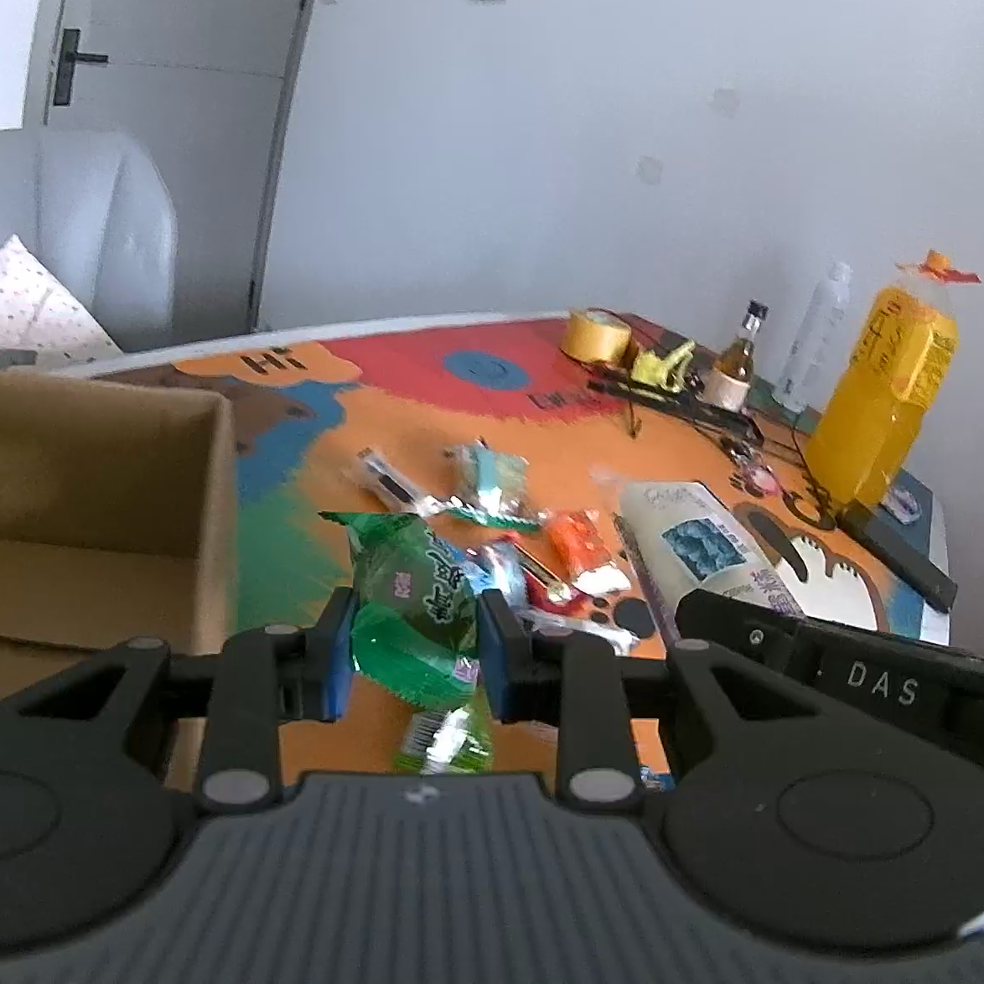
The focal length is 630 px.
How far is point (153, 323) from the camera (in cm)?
101.2
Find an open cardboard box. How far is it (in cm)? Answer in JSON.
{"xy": [75, 464], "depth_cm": 28.0}
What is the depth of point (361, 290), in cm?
178.9
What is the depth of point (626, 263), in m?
1.15
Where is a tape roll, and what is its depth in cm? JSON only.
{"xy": [596, 337], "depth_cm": 74.5}
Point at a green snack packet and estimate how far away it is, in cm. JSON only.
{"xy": [418, 599], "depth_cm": 14.7}
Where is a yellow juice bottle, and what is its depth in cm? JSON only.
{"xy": [888, 389], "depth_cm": 53.2}
